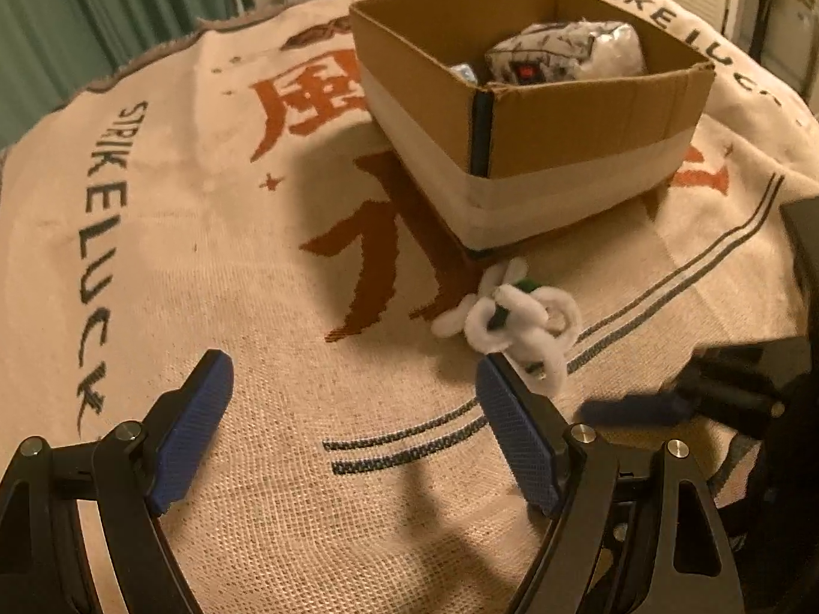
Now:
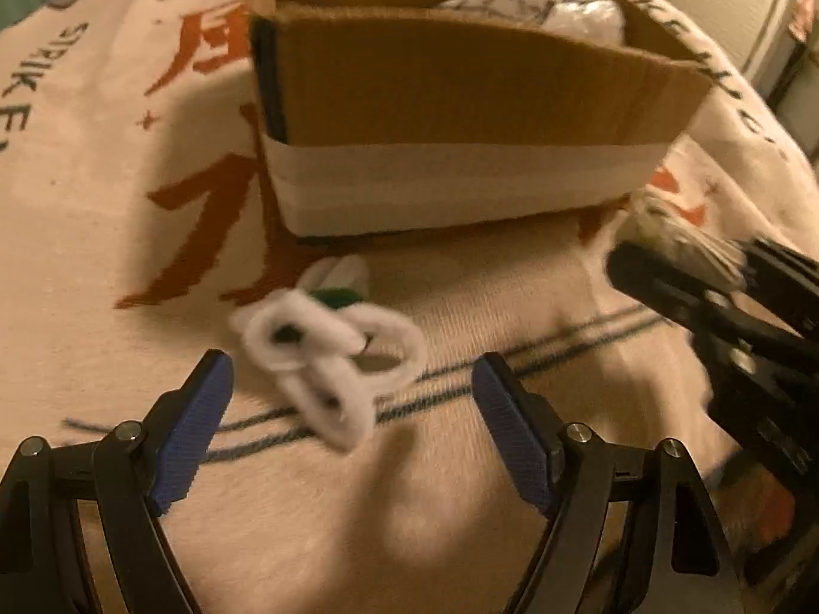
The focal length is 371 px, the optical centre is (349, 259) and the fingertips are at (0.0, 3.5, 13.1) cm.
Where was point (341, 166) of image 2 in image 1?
[518, 190]
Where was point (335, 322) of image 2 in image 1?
[534, 302]
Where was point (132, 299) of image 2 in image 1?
[336, 333]
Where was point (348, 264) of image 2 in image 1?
[516, 263]
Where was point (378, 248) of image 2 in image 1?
[523, 250]
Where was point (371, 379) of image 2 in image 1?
[558, 341]
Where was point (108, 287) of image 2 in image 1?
[307, 328]
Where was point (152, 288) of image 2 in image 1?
[347, 322]
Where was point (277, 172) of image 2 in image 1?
[471, 202]
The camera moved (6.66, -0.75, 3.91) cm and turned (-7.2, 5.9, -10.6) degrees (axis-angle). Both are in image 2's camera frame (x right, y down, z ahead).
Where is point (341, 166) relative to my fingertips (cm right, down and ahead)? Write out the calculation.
In image 1: (518, 190)
Lens distortion: too large to triangulate
Estimated depth ≈ 11.2 cm
Right of the camera = (x - centre x) · depth / focal length = (341 - 349) · 11.2 / 371 = -0.2 cm
Down from the camera = (y - centre y) · depth / focal length = (166 - 259) · 11.2 / 371 = -2.8 cm
Offset = (right, down, depth) - fingertips = (-0.2, -2.8, 11.2) - (0.0, 3.5, 13.1) = (-0.2, -6.3, -1.9) cm
Would closing now pinch that exact spot? no
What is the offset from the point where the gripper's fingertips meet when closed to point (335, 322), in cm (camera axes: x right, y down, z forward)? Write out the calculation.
In image 1: (534, 302)
Lens distortion: too large to triangulate
Estimated depth ≈ 11.9 cm
Right of the camera = (x - centre x) · depth / focal length = (335 - 349) · 11.9 / 371 = -0.4 cm
Down from the camera = (y - centre y) · depth / focal length = (322 - 259) · 11.9 / 371 = 2.0 cm
Offset = (right, down, depth) - fingertips = (-0.4, 2.0, 11.9) - (0.0, 3.5, 13.1) = (-0.4, -1.5, -1.2) cm
Would closing now pinch that exact spot? maybe
